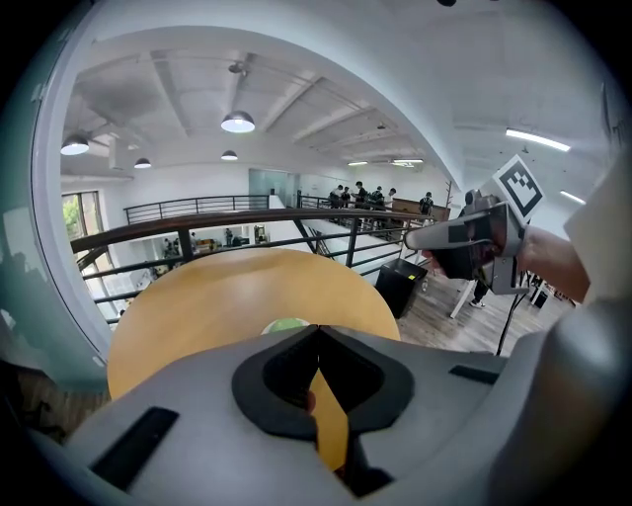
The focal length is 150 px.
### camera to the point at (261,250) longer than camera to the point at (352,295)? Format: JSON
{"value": true}

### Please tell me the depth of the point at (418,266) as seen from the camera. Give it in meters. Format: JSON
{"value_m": 1.49}

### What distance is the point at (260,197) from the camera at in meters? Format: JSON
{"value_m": 6.20}

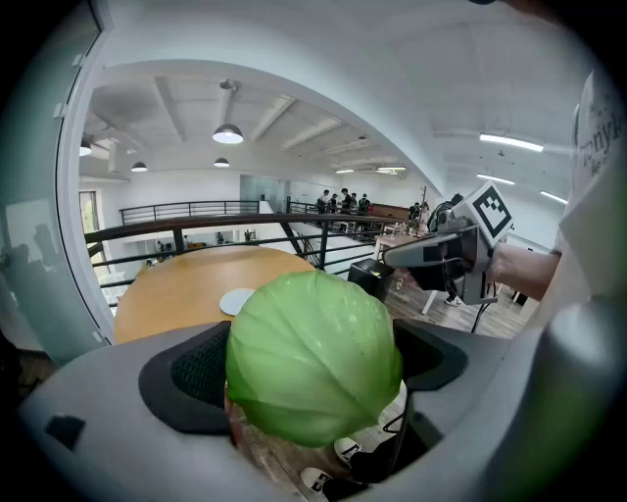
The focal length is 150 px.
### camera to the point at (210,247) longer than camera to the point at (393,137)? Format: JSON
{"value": false}

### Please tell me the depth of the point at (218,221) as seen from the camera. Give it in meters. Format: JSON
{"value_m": 0.99}

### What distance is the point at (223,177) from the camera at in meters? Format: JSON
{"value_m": 5.36}

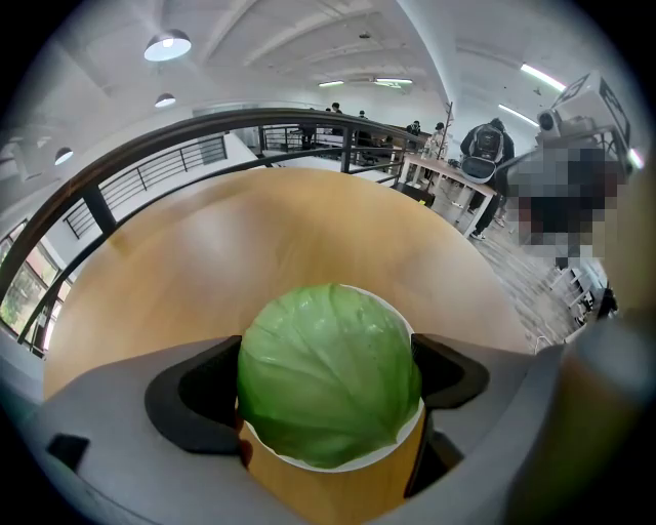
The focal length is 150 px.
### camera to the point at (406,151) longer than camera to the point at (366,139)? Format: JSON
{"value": false}

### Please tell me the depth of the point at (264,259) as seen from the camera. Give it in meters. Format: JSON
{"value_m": 0.19}

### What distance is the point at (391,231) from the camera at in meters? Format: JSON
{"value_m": 0.25}

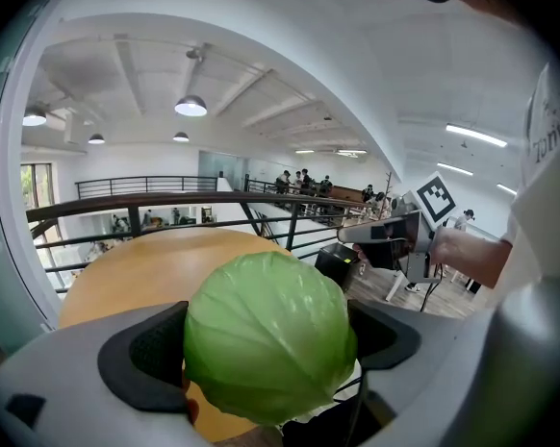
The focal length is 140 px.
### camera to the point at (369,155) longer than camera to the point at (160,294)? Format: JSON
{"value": true}

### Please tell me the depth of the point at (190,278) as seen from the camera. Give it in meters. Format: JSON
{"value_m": 0.45}

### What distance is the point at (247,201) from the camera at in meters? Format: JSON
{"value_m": 1.13}

